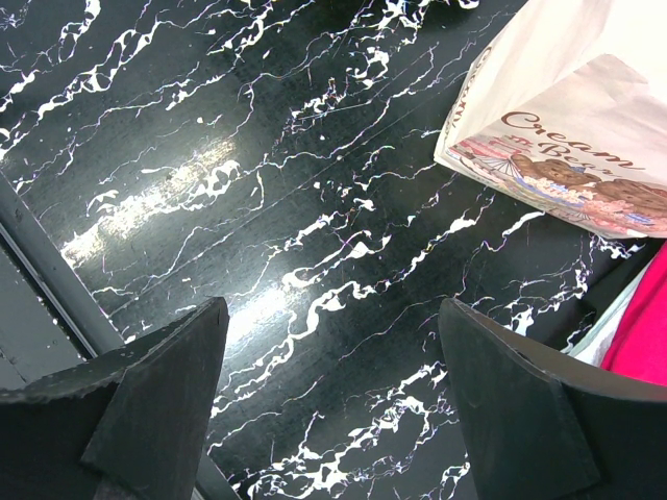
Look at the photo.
Projected onto the approach axis, the distance from the fingertips to the paper bag at (557, 122) comes to 12.5 centimetres.
In the left-right direction, the paper bag at (557, 122) is displaced from the claw by 12.8 centimetres to the right.
